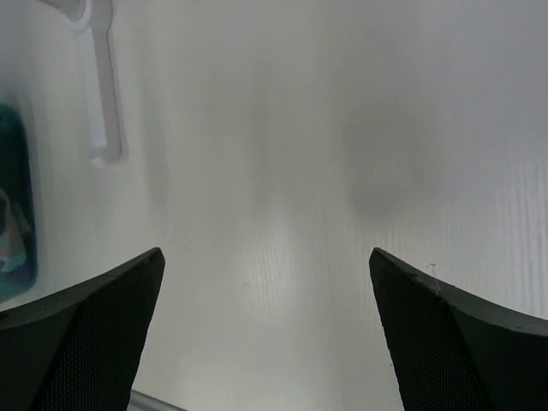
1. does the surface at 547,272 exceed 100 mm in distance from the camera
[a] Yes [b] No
[a]
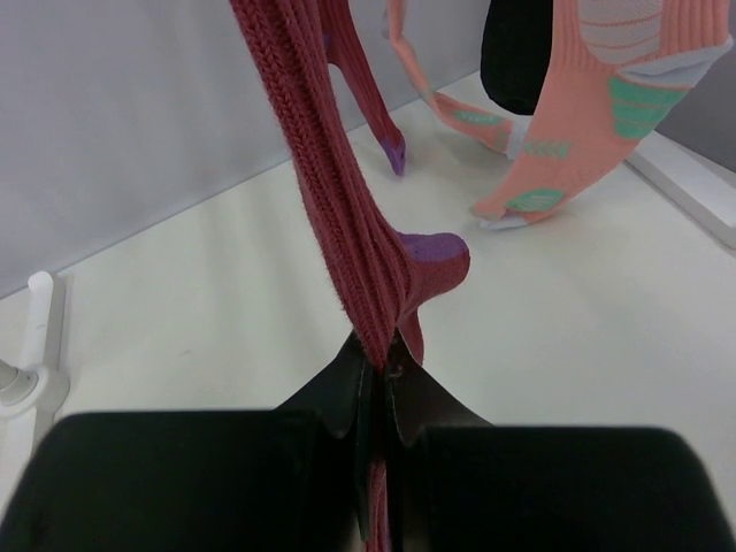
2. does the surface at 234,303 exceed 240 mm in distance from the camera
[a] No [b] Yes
[b]
